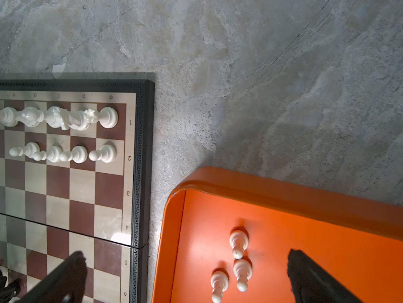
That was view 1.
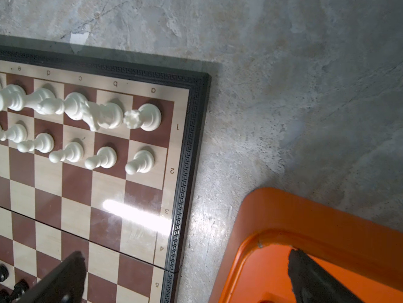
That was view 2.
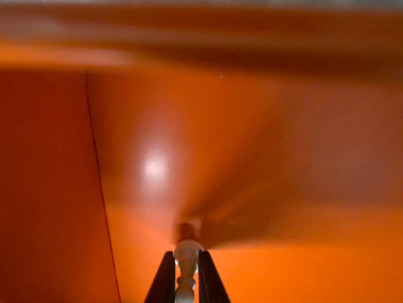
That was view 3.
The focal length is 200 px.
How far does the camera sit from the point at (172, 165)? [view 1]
Around 19.3 centimeters

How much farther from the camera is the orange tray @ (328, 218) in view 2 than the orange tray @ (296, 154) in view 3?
5.2 centimeters

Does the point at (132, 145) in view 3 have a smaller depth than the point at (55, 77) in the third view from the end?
Yep

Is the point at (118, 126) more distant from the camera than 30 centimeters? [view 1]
Nope

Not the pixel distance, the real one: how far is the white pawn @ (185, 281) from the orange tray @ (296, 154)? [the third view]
Around 6.6 centimeters

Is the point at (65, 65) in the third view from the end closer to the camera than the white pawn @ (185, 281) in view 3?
Nope

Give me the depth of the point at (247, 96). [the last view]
Around 7.0 centimeters

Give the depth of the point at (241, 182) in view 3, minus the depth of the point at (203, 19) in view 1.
-8.9 centimeters

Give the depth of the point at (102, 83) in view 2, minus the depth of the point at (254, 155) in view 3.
6.9 centimeters

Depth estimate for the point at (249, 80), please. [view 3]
Around 6.8 centimeters

